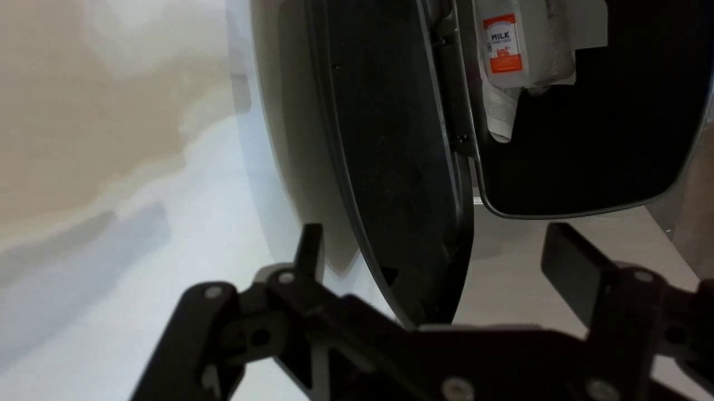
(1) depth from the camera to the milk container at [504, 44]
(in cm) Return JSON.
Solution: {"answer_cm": 75}
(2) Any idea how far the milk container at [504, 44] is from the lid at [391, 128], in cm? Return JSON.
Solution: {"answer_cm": 44}
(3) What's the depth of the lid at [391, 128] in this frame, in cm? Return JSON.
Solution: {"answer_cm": 44}
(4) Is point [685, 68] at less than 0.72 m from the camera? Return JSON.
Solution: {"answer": true}
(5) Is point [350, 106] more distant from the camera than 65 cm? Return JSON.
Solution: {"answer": false}
